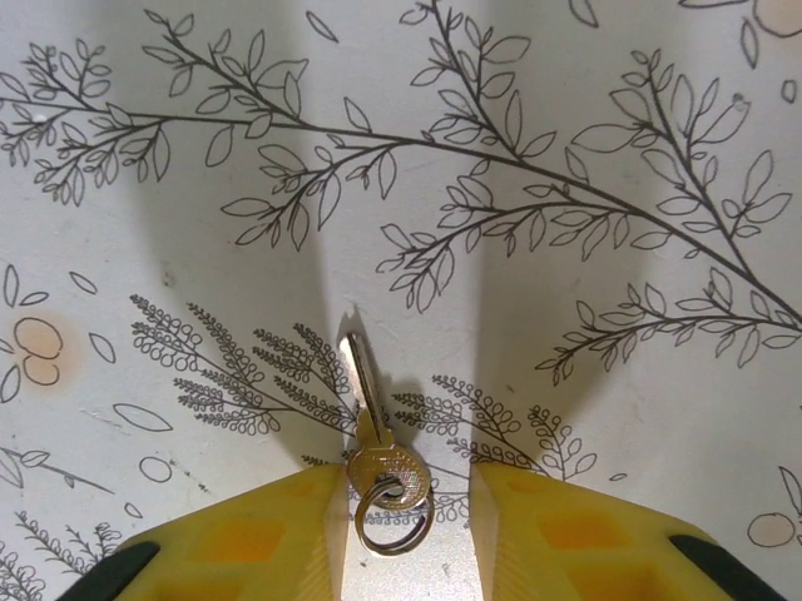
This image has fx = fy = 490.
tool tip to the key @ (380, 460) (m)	0.010
